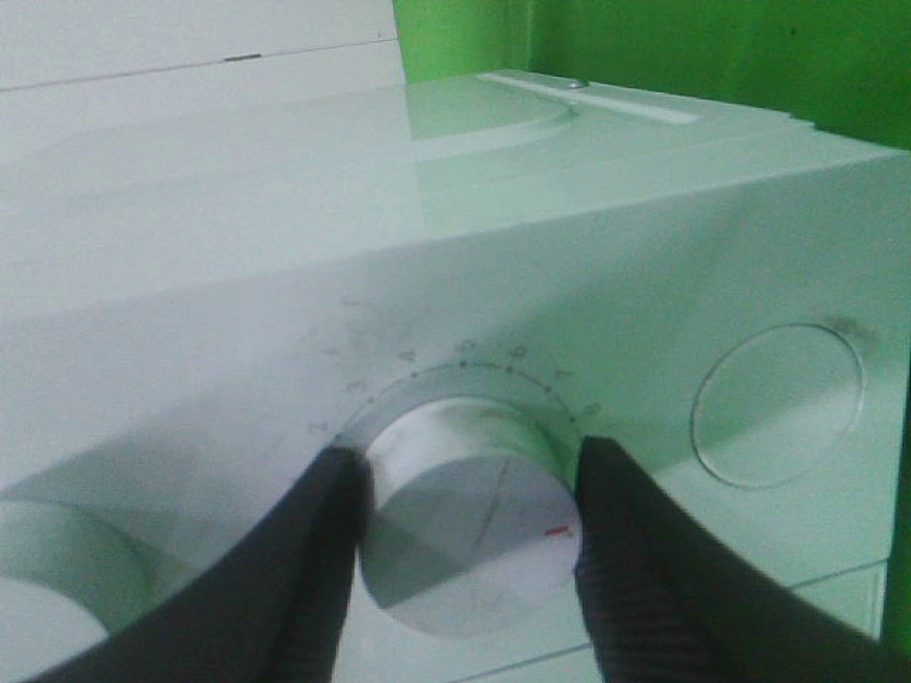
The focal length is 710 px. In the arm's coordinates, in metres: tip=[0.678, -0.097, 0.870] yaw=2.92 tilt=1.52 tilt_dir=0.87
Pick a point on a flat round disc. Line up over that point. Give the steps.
Flat round disc: at (776, 404)
Going straight down, the gripper lands at: (457, 500)
Gap right in the image ≈ -0.009 m (as if seen from straight overhead; perspective puts the point's pixel right of the landing spot)
Gap up in the image ≈ -0.009 m (as if seen from straight overhead; perspective puts the point's pixel above the landing spot)
Image right, in the arm's axes = (cos(yaw), sin(yaw)) = (cos(2.92), sin(2.92)) = (-0.976, 0.220)
Image up, in the arm's axes = (-sin(yaw), cos(yaw)) = (-0.220, -0.976)
Move = gap right * image right + gap up * image up = -0.009 * (-0.976, 0.220) + (-0.009) * (-0.220, -0.976) = (0.011, 0.007) m
Target = tip + move = (0.678, -0.097) + (0.011, 0.007) = (0.689, -0.090) m
Length of the move = sqrt(0.011^2 + 0.007^2) = 0.013 m
Lined up to begin with (within 0.02 m)? 0.013 < 0.02, so yes
